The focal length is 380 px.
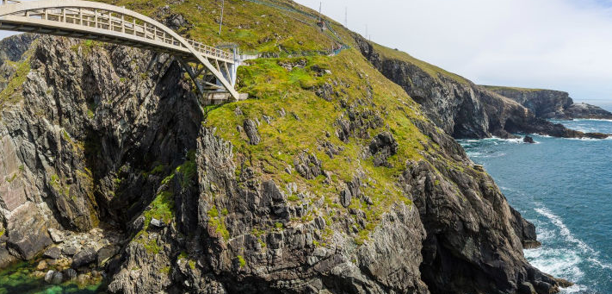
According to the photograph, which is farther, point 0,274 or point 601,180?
point 601,180

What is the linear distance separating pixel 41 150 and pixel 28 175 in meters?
3.78

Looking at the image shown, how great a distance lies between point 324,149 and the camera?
41604mm

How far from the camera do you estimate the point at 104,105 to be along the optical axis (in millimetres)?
54568

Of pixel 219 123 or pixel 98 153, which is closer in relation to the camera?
pixel 219 123

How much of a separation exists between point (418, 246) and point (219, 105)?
90.1 feet

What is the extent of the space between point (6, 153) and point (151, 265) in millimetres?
30514

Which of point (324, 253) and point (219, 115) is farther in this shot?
point (219, 115)

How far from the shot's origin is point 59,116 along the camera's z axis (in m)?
54.6

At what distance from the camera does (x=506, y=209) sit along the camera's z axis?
1924 inches

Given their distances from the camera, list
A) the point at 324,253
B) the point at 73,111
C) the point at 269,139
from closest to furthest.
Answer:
1. the point at 324,253
2. the point at 269,139
3. the point at 73,111

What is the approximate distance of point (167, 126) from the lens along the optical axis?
52.1 meters

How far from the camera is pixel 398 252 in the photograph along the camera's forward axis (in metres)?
37.0

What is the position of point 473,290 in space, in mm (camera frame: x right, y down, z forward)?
(19483, 16689, 44303)

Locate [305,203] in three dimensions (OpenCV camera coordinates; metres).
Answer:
(-0.09, 5.21, 35.39)

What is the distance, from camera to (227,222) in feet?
115

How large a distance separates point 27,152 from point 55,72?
1179cm

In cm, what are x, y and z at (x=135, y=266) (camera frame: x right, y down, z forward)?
(-1645, 1154, 3626)

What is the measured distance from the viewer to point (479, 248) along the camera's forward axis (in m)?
44.3

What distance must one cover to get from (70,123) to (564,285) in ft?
223

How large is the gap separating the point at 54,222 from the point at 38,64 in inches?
887

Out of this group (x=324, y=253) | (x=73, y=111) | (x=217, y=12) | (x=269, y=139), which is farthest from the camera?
(x=217, y=12)

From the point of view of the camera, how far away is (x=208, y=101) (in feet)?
153
